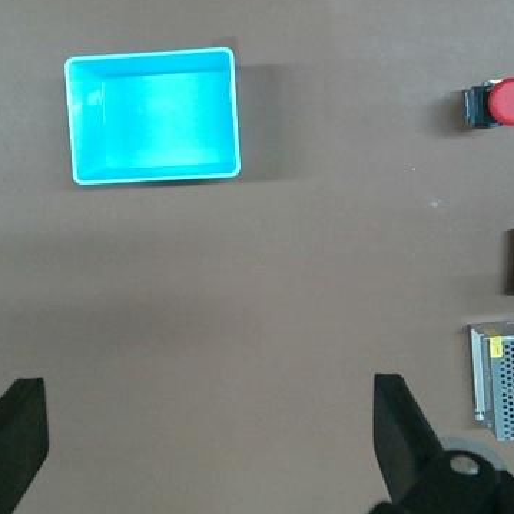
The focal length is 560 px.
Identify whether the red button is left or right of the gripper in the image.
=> Right
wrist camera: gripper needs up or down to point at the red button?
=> Up
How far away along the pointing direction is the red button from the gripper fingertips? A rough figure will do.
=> 298mm
